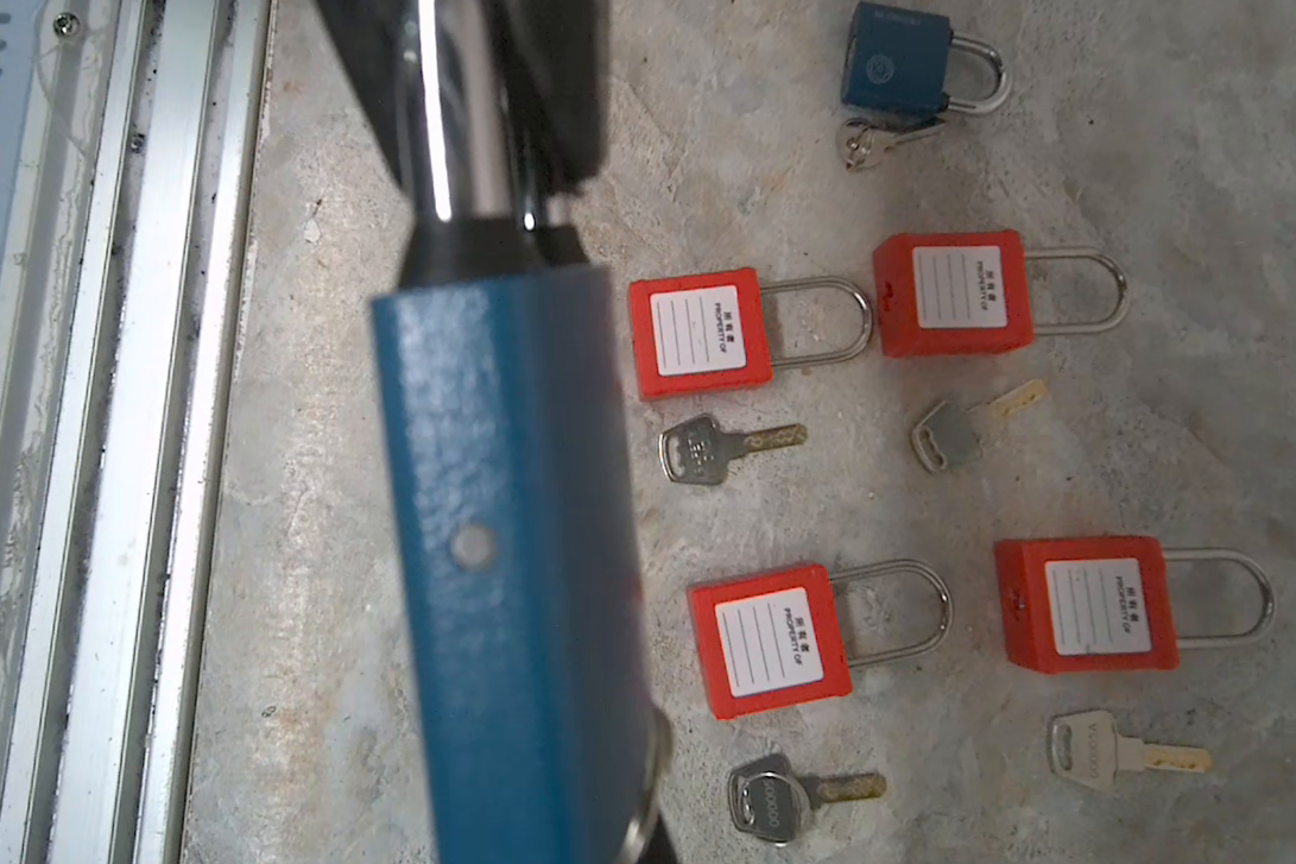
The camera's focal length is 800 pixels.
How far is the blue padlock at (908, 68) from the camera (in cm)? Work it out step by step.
Actual size ≈ 6.6 cm
Opposite edges: (846, 57), (1009, 87)
Size in pixels = √((1009 - 846)² + (87 - 57)²) = 166 px
Depth = focal length · actual size / size in pixels = 800 · 6.6 / 166 = 31.8 cm
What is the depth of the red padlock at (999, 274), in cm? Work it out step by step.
Actual size ≈ 4.0 cm
Opposite edges: (998, 231), (1003, 352)
Size in pixels = √((1003 - 998)² + (352 - 231)²) = 121 px
Depth = focal length · actual size / size in pixels = 800 · 4.0 / 121 = 26.4 cm
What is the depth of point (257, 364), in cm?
30.3
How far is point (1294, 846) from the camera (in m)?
0.264
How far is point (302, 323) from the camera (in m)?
0.305
